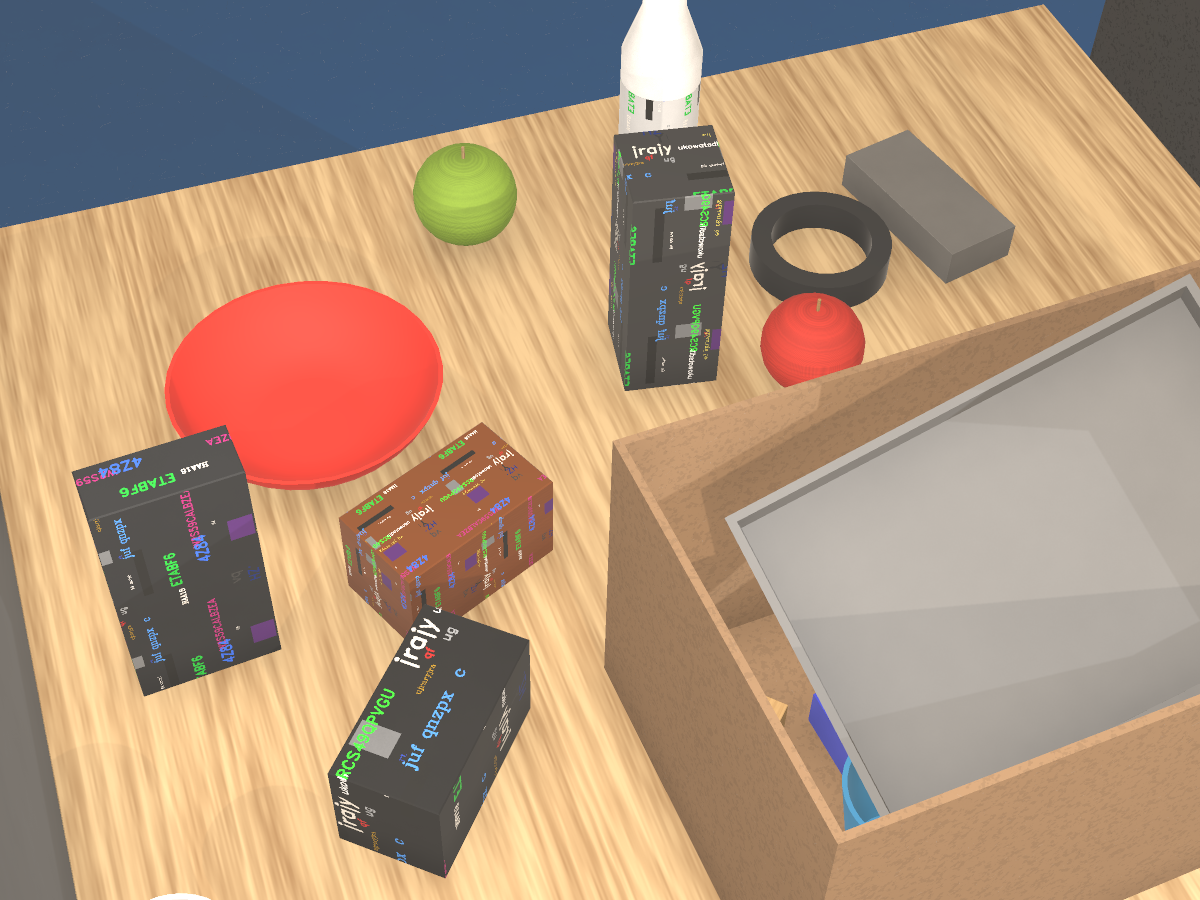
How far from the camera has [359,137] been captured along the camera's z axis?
2612 millimetres

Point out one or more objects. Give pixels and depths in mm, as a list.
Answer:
- box (668, 255): 1198 mm

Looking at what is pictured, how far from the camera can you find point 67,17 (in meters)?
2.78

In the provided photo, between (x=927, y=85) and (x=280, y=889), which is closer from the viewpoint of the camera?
(x=280, y=889)

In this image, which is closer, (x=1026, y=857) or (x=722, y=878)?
(x=1026, y=857)

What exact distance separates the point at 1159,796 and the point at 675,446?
0.31 m

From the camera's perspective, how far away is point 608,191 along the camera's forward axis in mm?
1432

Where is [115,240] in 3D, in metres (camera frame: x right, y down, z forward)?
(-0.371, -0.160, 1.385)

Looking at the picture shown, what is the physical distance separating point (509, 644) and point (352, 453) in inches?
9.68

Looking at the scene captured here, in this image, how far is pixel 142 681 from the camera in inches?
43.64

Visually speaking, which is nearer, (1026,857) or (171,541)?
(1026,857)

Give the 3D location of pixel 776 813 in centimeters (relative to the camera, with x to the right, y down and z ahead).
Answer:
(8.7, 17.9, 89.3)

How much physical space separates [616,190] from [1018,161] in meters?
0.41

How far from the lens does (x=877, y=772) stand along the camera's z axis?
979mm

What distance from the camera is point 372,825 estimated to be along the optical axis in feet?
3.38

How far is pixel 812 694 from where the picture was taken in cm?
112.8

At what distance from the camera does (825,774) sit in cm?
109.1

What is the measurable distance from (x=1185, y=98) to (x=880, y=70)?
27.0cm
